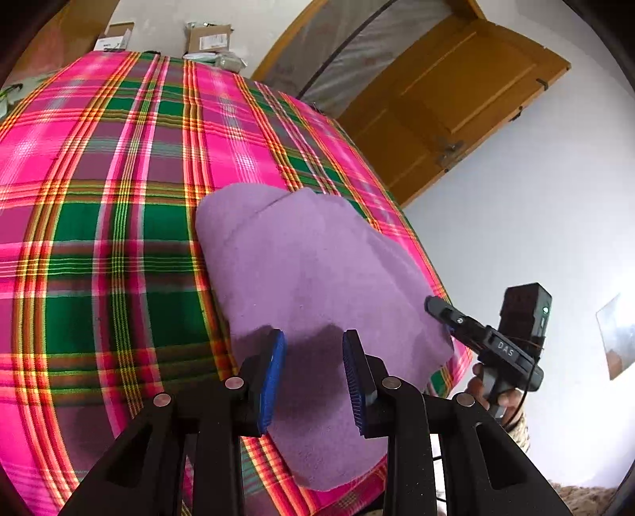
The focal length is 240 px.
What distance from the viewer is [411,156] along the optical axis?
1168 mm

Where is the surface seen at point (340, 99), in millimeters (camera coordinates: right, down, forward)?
(189, -1364, 1568)

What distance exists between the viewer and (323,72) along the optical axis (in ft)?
4.33

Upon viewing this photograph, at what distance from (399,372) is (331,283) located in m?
0.10

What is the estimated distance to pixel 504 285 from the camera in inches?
38.77

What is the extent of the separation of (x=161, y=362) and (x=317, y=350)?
9.8cm

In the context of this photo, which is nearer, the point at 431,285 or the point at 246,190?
the point at 246,190

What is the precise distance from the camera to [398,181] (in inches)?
48.49

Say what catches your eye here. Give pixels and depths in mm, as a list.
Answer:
- purple fleece garment [313, 278]: 171 mm
- wooden door [456, 111]: 935 mm

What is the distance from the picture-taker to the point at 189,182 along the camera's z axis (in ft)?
0.65

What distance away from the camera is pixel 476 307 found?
1.10 metres

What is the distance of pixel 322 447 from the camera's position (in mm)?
128

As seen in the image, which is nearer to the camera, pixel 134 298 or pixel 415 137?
pixel 134 298

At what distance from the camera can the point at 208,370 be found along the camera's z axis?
0.13 meters

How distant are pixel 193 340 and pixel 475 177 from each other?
1492mm

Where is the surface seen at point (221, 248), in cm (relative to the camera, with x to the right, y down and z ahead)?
(-6.2, -1.6, 15.1)

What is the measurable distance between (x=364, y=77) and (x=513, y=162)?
124.4cm

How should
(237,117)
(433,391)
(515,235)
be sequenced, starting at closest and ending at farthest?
(433,391), (237,117), (515,235)
